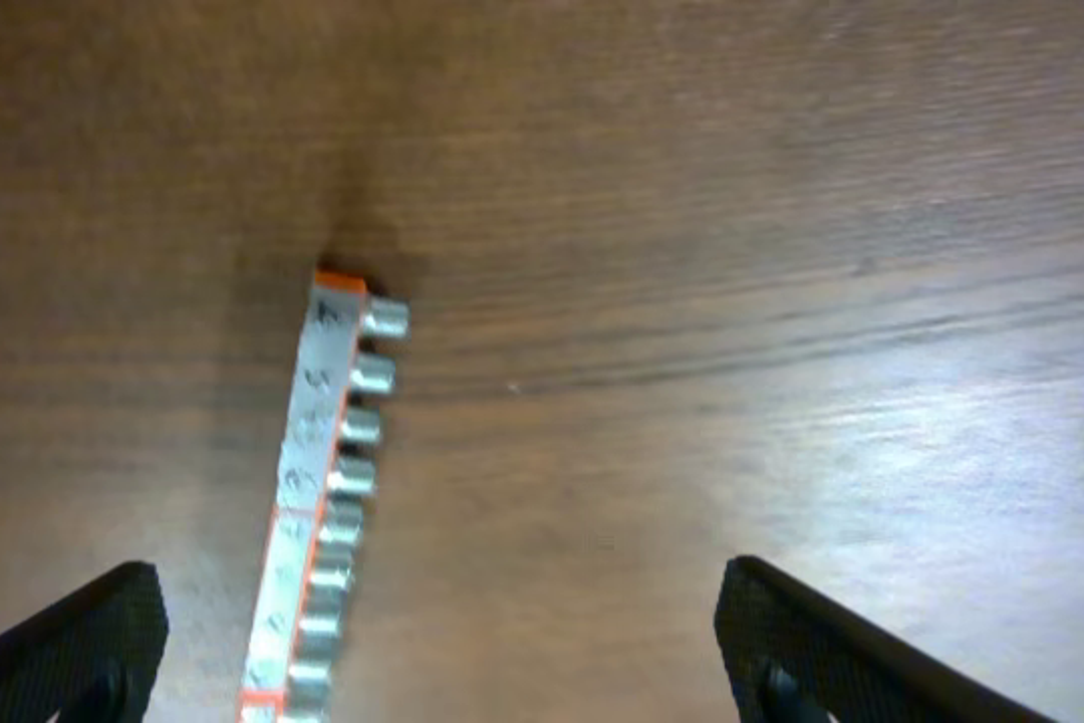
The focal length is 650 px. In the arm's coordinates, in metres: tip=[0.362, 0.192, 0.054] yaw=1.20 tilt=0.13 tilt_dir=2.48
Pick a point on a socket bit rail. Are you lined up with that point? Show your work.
Socket bit rail: at (326, 472)
Where the gripper would land: (433, 416)
Offset right in the picture ≈ -0.024 m
Offset up in the picture ≈ -0.007 m
Picture right, in the arm's axes = (cos(yaw), sin(yaw)) = (cos(1.20), sin(1.20)) = (0.362, 0.932)
Picture up, in the arm's axes = (-sin(yaw), cos(yaw)) = (-0.932, 0.362)
Move = offset right × picture right + offset up × picture up = -0.024 × (0.362, 0.932) + (-0.007) × (-0.932, 0.362) = (-0.002, -0.025) m
New position = tip + move = (0.362, 0.192) + (-0.002, -0.025) = (0.360, 0.167) m
Length of the move = √((-0.002)² + (-0.025)²) = 0.025 m
Lined up (within 0.02 m)? 0.025 ≥ 0.02, so no
